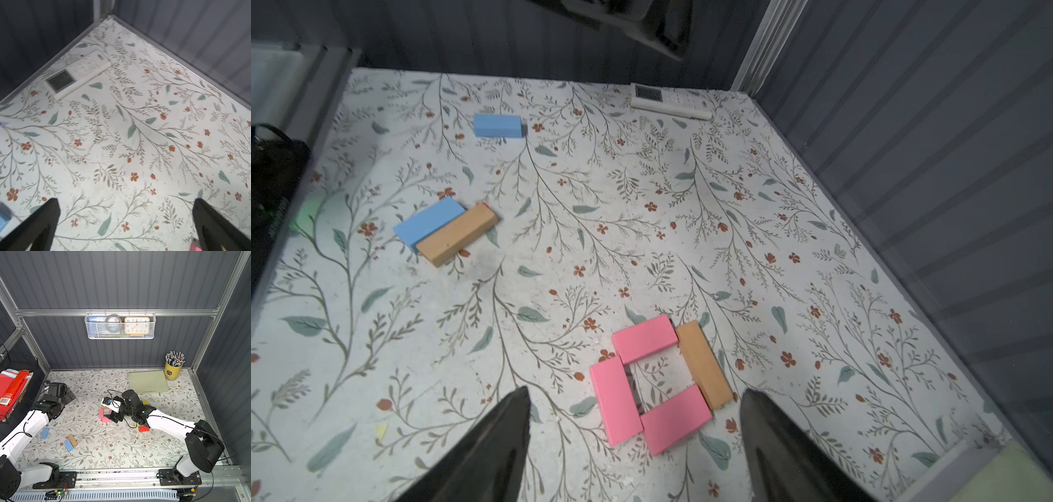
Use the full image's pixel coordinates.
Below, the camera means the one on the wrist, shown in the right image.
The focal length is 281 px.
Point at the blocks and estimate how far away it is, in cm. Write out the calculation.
Location: (644, 346)
Opposite edges: (615, 351), (673, 328)
Span in the image = sqrt((673 - 615)^2 + (351 - 328)^2) = 62 px
True span ≈ 6.3 cm
Depth = focal length * true span / span in the image = 281 * 6.3 / 62 = 28.6 cm
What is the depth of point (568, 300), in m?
0.293
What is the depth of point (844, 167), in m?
0.523
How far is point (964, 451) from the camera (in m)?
0.299
